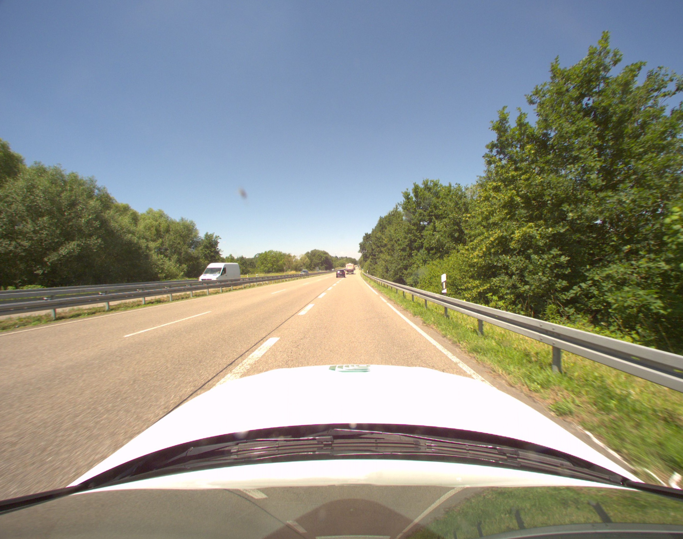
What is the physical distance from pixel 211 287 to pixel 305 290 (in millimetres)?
7065

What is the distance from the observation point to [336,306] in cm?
1107

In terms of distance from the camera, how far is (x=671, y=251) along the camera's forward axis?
3979 mm

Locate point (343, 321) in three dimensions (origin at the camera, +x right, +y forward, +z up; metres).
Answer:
(-0.08, 7.62, -1.59)

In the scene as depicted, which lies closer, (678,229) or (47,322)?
(678,229)

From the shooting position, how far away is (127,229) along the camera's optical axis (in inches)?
1316

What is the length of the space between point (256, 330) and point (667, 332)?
357 inches

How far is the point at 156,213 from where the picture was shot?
5017 cm

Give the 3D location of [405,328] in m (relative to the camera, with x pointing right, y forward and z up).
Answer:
(1.56, 6.68, -1.55)

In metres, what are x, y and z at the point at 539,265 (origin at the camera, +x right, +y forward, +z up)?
(5.13, 6.79, 0.06)

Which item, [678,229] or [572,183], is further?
[572,183]

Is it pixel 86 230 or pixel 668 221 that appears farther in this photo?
pixel 86 230

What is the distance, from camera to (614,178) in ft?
24.1

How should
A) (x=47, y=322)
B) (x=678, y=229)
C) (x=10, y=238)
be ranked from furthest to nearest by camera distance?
(x=10, y=238) > (x=47, y=322) > (x=678, y=229)

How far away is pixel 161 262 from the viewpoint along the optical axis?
39263 mm

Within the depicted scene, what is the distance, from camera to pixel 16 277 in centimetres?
2316

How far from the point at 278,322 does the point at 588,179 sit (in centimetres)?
947

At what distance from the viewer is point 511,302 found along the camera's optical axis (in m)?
8.34

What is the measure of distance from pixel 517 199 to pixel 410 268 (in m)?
13.7

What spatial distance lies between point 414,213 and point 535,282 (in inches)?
683

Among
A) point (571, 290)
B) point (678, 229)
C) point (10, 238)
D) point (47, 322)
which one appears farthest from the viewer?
point (10, 238)

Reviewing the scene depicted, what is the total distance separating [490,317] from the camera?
16.3 feet

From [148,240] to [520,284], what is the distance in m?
49.0
